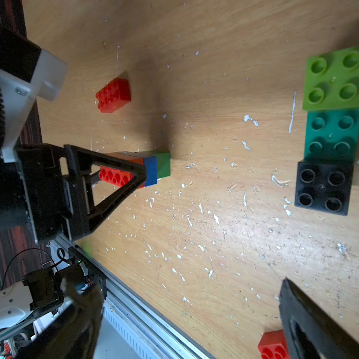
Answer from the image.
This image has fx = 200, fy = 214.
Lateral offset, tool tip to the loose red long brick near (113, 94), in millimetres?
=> 113 millimetres to the left
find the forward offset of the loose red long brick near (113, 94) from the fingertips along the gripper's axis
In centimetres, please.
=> 26.5 centimetres
